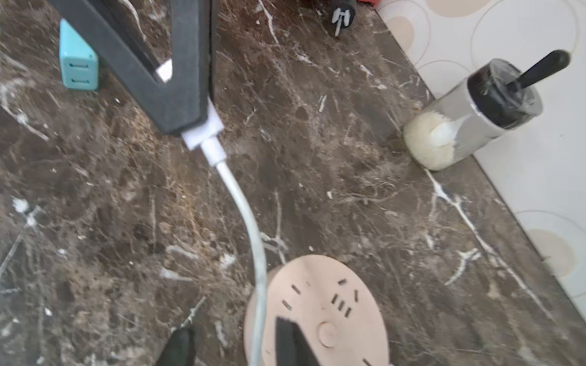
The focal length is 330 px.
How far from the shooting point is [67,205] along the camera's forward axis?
8.26 inches

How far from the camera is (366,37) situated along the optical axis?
1.545 feet

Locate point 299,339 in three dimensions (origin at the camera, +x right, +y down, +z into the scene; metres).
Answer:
(0.001, 0.037, 0.089)

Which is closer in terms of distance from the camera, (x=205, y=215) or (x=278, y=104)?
(x=205, y=215)

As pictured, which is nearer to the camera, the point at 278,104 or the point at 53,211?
the point at 53,211

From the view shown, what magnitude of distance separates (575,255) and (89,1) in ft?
1.822

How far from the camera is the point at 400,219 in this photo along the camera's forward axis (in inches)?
14.27

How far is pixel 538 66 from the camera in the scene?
32.5 cm

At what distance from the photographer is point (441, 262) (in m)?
0.367

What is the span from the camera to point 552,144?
1.480 ft

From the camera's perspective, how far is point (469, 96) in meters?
0.351

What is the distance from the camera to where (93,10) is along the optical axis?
0.285 ft

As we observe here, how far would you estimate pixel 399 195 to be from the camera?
37.6 cm

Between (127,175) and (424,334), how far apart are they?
0.920 feet

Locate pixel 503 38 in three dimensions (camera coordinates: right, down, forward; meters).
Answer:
(0.257, -0.171, 0.454)

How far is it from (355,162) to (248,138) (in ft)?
0.396

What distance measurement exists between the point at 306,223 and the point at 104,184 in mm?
171

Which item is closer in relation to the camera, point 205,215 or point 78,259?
point 78,259

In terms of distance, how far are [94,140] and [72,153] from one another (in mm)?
18

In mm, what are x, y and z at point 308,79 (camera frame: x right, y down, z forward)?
(15, -111, 380)

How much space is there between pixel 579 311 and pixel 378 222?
0.972 feet

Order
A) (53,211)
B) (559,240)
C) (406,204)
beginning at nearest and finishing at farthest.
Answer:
(53,211), (406,204), (559,240)

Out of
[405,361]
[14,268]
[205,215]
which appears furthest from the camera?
[405,361]
